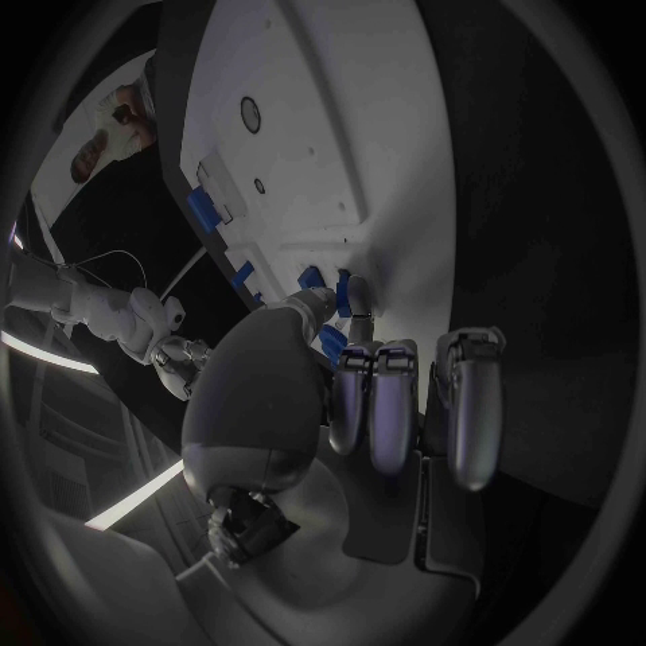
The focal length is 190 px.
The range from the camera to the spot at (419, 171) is 70 millimetres.
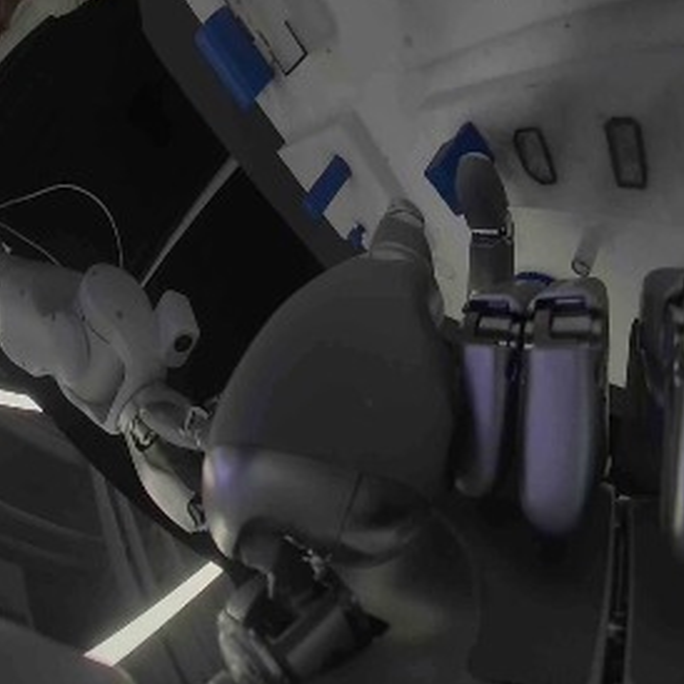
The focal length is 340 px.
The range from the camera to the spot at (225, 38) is 202 millimetres.
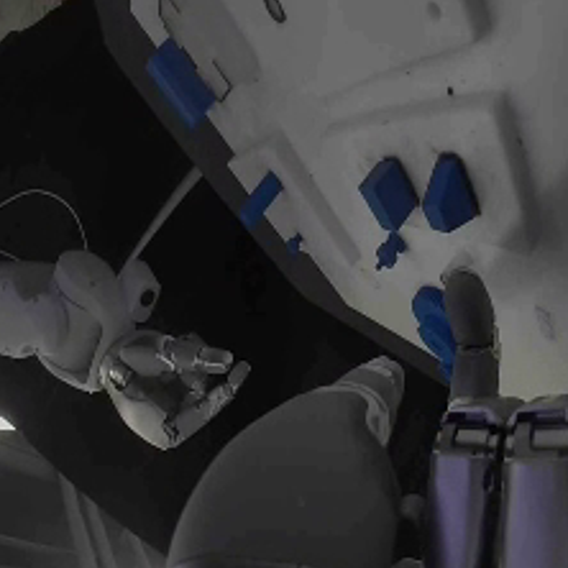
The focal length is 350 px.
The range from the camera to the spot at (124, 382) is 365 millimetres.
